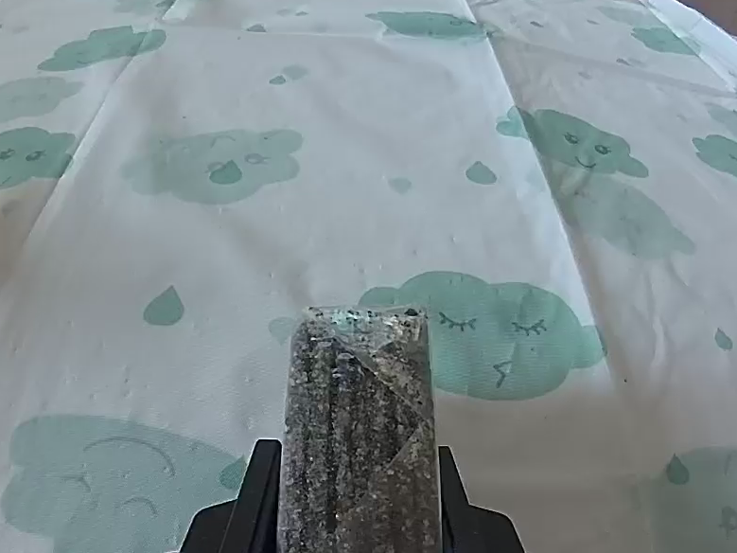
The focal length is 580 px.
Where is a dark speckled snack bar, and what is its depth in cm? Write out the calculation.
Location: (359, 504)
Endpoints: (281, 465), (437, 467)
Size in the image = sqrt((437 - 281)**2 + (467 - 465)**2) = 156 px
Actual size ~ 2.6 cm
Depth = focal length * actual size / size in the image = 580 * 2.6 / 156 = 9.7 cm
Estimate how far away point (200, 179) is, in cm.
19.5
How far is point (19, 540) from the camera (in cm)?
11.2
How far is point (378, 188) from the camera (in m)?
0.197
